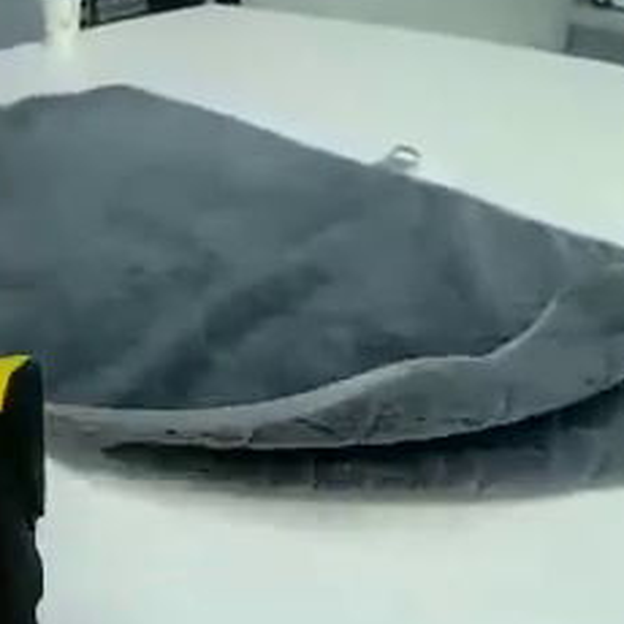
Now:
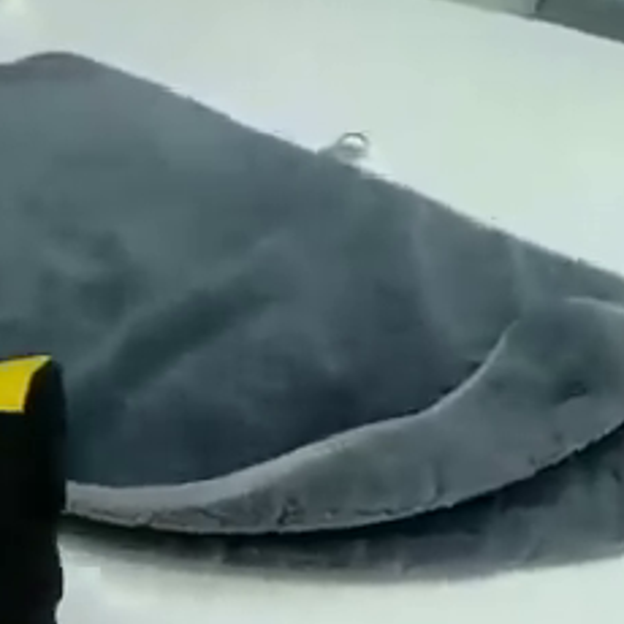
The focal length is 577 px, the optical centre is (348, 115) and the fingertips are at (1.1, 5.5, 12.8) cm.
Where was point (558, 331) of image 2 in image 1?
[602, 290]
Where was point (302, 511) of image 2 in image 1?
[394, 415]
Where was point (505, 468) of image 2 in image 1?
[565, 391]
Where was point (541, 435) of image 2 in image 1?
[595, 363]
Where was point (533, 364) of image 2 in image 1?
[582, 316]
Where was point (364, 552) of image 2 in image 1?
[444, 468]
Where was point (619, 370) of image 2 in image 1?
out of view
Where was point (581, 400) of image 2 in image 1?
out of view
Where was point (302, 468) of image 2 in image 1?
[388, 383]
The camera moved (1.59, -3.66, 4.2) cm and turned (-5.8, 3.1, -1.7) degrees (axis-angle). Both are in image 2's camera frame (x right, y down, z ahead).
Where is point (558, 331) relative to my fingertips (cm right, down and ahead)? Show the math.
In image 1: (602, 290)
Lens distortion: noticeable, but triangulation still works here
With the camera's turn undone = (602, 290) rotated by (5.8, -3.1, 1.7) degrees = (556, 231)
Disparity in y = 231 - 331 = -100 px
Pixels from centre = 231 - 115 = 116 px
Depth = (focal length · move down - pixels from centre · move ahead) / disparity = (577 · (-3.66) - 116 · 4.2) / (-100) = (-2111.82 - 487.2) / (-100) = -2599.02 / (-100) = 26.0 cm
Right of the camera ≈ 10.5 cm
Down from the camera ≈ 10.8 cm
Offset = (right, down, depth) - fingertips = (10.5, 10.8, 26.0) - (1.1, 5.5, 12.8) = (9.4, 5.3, 13.2) cm
If I closed now, would that point be between the fingertips? no
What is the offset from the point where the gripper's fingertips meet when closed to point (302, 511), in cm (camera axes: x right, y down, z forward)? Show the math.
In image 1: (394, 415)
Lens distortion: too large to triangulate
Depth by eye ≈ 15.0 cm
Right of the camera ≈ -1.5 cm
Down from the camera ≈ 12.5 cm
Offset = (right, down, depth) - fingertips = (-1.5, 12.5, 15.0) - (1.1, 5.5, 12.8) = (-2.6, 7.0, 2.2) cm
If I closed now, would that point be between the fingertips? no
